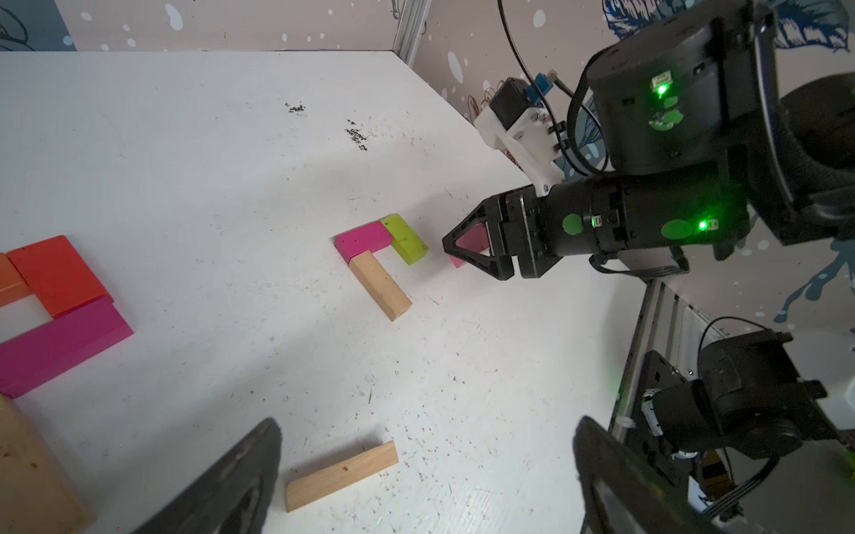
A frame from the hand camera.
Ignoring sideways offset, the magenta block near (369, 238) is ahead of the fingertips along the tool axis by 0.252 m.
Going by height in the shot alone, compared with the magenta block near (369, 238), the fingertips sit lower.
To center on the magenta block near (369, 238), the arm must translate left.
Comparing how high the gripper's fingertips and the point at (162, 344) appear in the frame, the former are lower.
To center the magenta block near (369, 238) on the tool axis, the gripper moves 0.063 m left and 0.044 m down.
